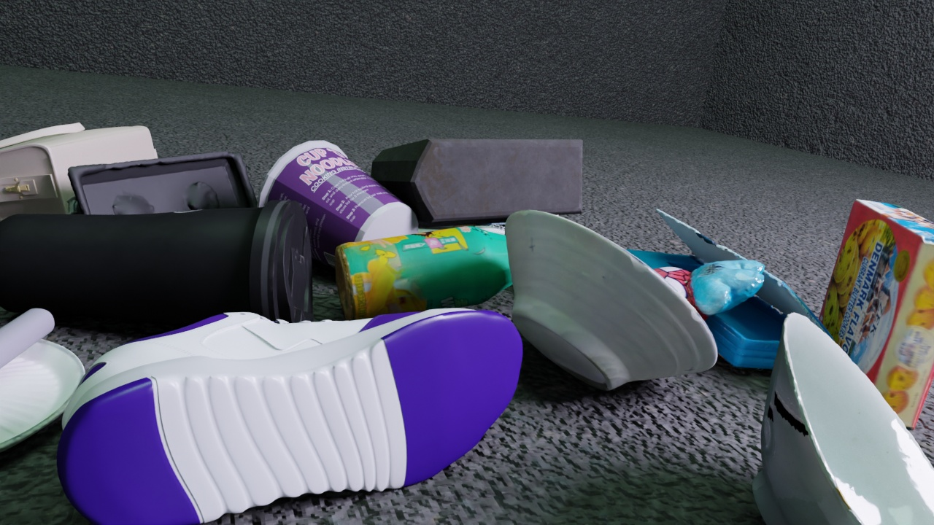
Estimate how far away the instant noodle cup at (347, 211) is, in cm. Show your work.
Edge pixels: (293, 147), (399, 235)
Actual size ≈ 13.8 cm
Size in the image = √((399 − 293)² + (235 − 147)²) = 138 px
Focal length ≈ 670 px
Distance = focal length × actual size / size in the image = 670 × 13.8 / 138 = 67.0 cm
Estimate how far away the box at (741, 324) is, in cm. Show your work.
Edge pixels: (656, 209), (777, 348)
Actual size ≈ 17.9 cm
Size in the image = √((777 − 656)² + (348 − 209)²) = 184 px
Distance = focal length × actual size / size in the image = 670 × 17.9 / 184 = 65.2 cm
